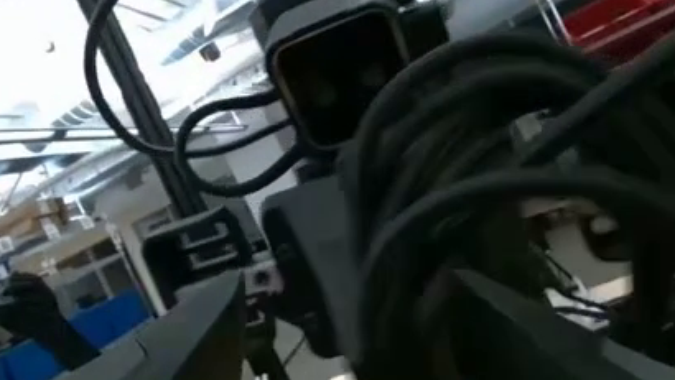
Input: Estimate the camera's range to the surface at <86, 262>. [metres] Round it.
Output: 3.91 m, roughly.
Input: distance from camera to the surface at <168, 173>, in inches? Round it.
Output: Around 29 in.
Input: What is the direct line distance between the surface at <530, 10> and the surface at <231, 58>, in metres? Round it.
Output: Somewhere around 2.19 m.
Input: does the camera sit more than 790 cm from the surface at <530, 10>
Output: nope
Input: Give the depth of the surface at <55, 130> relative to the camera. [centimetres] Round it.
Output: Maybe 408 cm.
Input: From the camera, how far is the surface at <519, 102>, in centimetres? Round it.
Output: Around 10 cm.
